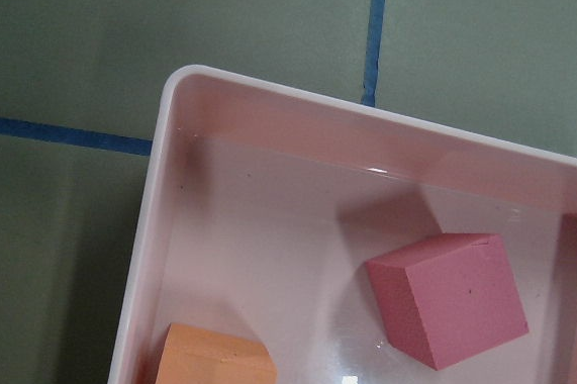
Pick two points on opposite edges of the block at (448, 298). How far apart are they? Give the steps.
Actual size ≈ 8.3 cm
Endpoints: (383, 319), (513, 279)
Apparent size = √((513 − 383)² + (319 − 279)²) = 136 px
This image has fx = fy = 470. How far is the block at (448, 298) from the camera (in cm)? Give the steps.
Depth = focal length × actual size ÷ apparent size = 470 × 8.3 ÷ 136 = 28.7 cm
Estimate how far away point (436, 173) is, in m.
0.299
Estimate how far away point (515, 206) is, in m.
0.342
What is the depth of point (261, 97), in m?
0.219
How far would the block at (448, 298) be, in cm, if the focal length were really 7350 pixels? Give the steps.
Depth = focal length × actual size ÷ apparent size = 7350 × 8.3 ÷ 136 = 448.6 cm
